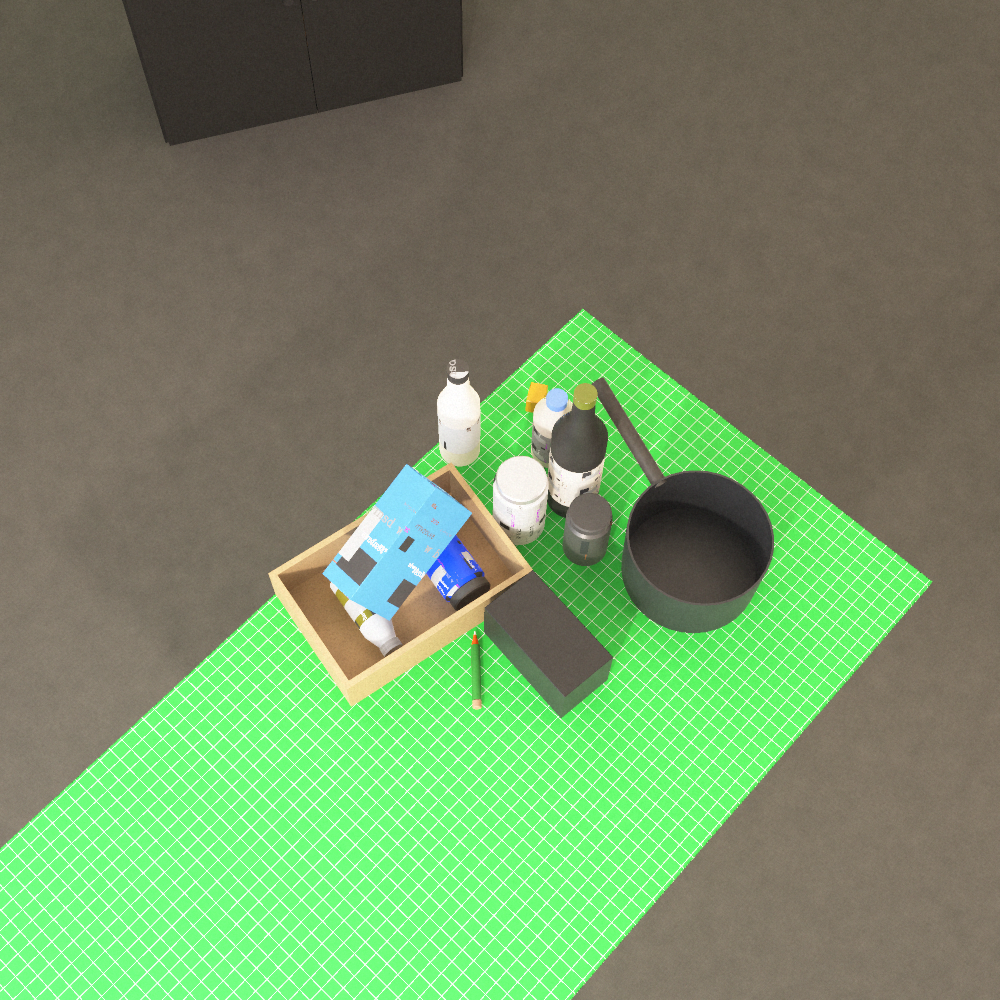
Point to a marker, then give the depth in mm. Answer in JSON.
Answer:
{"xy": [476, 673], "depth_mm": 1964}

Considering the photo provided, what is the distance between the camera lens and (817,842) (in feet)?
9.193

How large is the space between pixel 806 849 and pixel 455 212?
65.40 inches

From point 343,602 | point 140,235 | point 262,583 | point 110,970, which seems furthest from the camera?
point 140,235

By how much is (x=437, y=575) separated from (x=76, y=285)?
1727mm

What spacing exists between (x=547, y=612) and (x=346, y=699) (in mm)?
302

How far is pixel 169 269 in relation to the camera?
131.89 inches

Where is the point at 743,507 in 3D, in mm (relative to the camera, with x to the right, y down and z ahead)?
(341, 10, 2012)

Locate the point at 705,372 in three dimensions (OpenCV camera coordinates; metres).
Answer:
(0.465, -0.288, 3.250)

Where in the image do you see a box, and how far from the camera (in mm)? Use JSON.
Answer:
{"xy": [396, 543], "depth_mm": 1863}

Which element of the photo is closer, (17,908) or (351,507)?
(17,908)

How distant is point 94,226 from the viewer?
3399 millimetres

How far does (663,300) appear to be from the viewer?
3.331m

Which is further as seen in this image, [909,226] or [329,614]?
[909,226]

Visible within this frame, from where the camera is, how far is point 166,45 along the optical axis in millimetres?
3211

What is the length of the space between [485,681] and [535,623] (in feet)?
0.416

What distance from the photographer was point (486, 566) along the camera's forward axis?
204.2cm

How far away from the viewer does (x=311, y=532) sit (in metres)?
3.069

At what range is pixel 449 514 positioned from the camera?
190.4 centimetres
